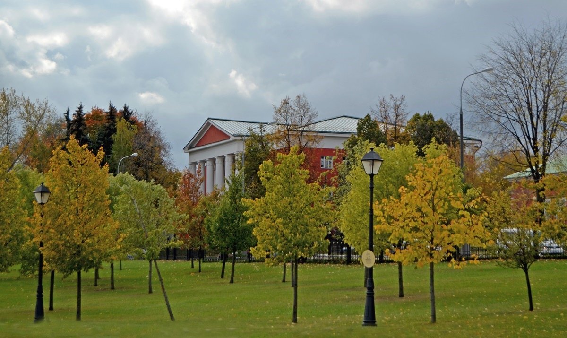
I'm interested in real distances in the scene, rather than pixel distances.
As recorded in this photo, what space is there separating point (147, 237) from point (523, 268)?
13.0m

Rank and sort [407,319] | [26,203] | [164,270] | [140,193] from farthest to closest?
[164,270]
[26,203]
[140,193]
[407,319]

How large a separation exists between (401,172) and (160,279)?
1285 centimetres

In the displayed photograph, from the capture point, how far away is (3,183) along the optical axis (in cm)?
2936

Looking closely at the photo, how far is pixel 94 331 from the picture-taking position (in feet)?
55.1

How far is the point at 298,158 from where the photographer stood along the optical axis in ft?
71.7

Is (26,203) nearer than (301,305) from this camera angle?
No

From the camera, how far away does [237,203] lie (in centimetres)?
3959

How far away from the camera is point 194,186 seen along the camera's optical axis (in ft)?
179

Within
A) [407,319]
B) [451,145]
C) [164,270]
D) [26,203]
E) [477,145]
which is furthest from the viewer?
[477,145]

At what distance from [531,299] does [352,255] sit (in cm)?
2539

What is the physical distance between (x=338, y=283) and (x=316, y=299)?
572 centimetres

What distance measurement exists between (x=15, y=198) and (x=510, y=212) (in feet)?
71.8

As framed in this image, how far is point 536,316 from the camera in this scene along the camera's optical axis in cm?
1909

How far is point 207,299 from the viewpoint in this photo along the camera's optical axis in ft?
93.3

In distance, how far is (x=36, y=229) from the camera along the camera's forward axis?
79.2 feet

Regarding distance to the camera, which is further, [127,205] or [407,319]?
[127,205]

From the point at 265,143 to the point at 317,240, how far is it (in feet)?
119

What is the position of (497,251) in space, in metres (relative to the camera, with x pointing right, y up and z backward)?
(6.91, -2.67, -21.45)

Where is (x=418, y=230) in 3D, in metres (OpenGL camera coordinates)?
(4.07, -1.86, -19.92)

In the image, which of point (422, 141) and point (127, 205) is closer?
point (127, 205)

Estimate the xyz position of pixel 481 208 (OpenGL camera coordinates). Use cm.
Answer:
(1189, -238, -3978)

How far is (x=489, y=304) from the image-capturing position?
75.1 feet
